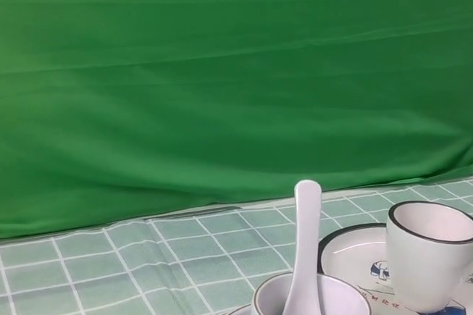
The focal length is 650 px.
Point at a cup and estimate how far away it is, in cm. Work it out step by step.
Location: (432, 232)
Endpoints: (434, 203), (434, 311)
Apparent span = 311 − 203 = 108 px
Actual span ≈ 9.2 cm
Depth = focal length × actual span / apparent span = 650 × 9.2 / 108 = 55.4 cm
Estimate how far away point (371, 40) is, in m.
0.722
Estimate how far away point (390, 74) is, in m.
0.752
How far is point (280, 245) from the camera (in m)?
0.644
